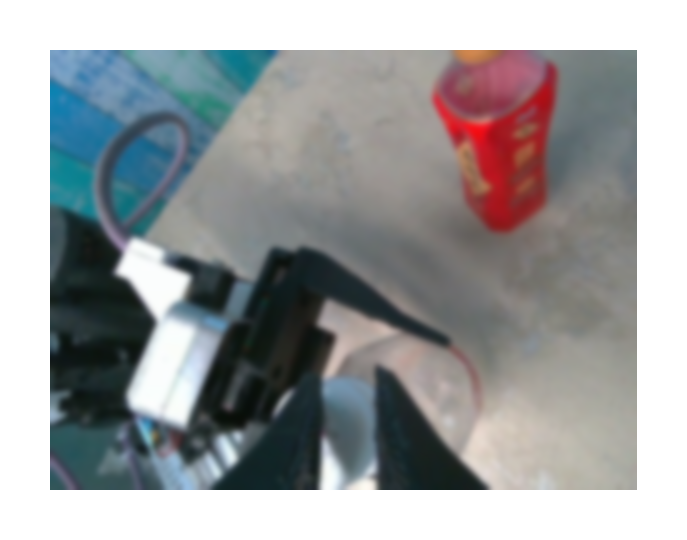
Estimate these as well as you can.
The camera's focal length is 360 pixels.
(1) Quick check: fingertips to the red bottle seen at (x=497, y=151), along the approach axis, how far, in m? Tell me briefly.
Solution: Approx. 0.161 m.
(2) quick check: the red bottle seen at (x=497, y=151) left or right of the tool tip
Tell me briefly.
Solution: Right, I think.
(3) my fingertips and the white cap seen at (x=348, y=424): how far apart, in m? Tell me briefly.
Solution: My estimate: 0.012 m.
